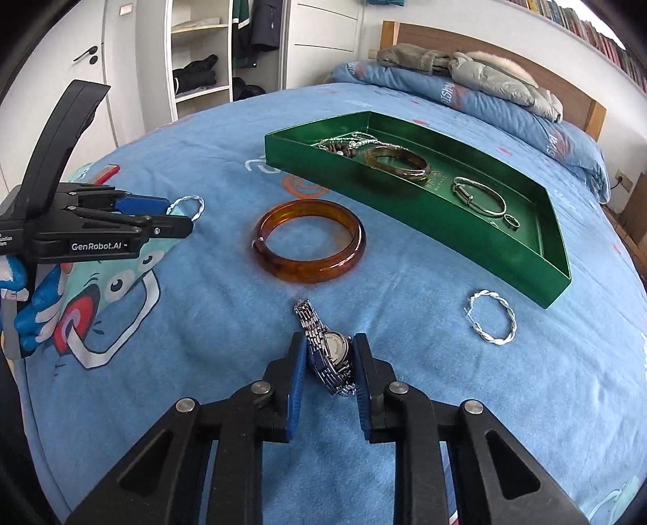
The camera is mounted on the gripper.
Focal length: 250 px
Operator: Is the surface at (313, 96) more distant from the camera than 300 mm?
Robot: yes
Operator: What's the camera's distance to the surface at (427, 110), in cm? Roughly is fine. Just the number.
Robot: 64
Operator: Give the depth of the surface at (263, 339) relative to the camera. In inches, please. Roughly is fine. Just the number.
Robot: 5
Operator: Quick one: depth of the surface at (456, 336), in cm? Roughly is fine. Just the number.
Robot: 12
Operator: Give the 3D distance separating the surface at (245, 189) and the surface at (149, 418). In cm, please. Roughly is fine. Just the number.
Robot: 20
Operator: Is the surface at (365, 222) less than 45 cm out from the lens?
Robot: yes
